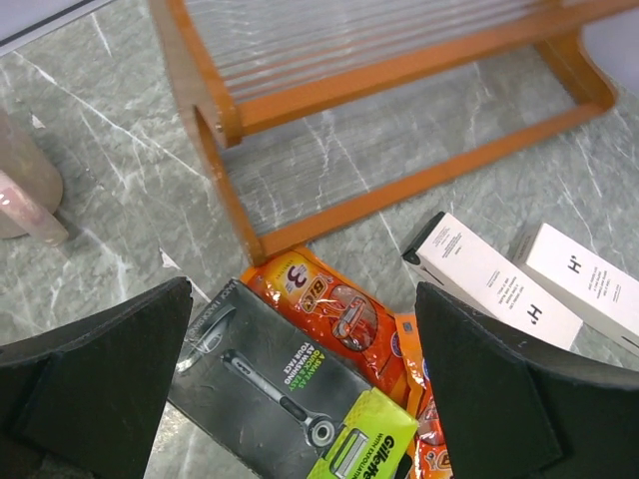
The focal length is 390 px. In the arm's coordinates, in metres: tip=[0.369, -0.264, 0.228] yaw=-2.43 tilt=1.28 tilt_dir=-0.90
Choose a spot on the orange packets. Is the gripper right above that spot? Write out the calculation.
Orange packets: at (335, 313)
Spot straight below the gripper: (279, 345)
Error right in the picture ≈ 0.049 m
Error up in the picture ≈ 0.032 m
Picture right, in the arm's axes = (cos(yaw), sin(yaw)) = (cos(-2.43), sin(-2.43)) = (-0.757, -0.653)
Picture up, in the arm's axes = (-sin(yaw), cos(yaw)) = (0.653, -0.757)
Move = error right * picture right + error up * picture up = 0.049 * (-0.757, -0.653) + 0.032 * (0.653, -0.757) = (-0.016, -0.056) m
New position = tip + move = (0.369, -0.264) + (-0.016, -0.056) = (0.353, -0.320) m
Length of the move = sqrt((-0.016)^2 + (-0.056)^2) = 0.058 m
Lined up (within 0.02 m)? 0.058 >= 0.02, so no
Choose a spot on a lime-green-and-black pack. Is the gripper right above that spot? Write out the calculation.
Lime-green-and-black pack: at (289, 385)
Spot straight below the gripper: (279, 345)
Error right in the picture ≈ 0.008 m
Error up in the picture ≈ -0.028 m
Picture right, in the arm's axes = (cos(yaw), sin(yaw)) = (cos(-2.43), sin(-2.43)) = (-0.757, -0.653)
Picture up, in the arm's axes = (-sin(yaw), cos(yaw)) = (0.653, -0.757)
Move = error right * picture right + error up * picture up = 0.008 * (-0.757, -0.653) + (-0.028) * (0.653, -0.757) = (-0.024, 0.016) m
New position = tip + move = (0.369, -0.264) + (-0.024, 0.016) = (0.345, -0.248) m
Length of the move = sqrt((-0.024)^2 + 0.016^2) = 0.029 m
Lined up (within 0.02 m)? 0.029 >= 0.02, so no
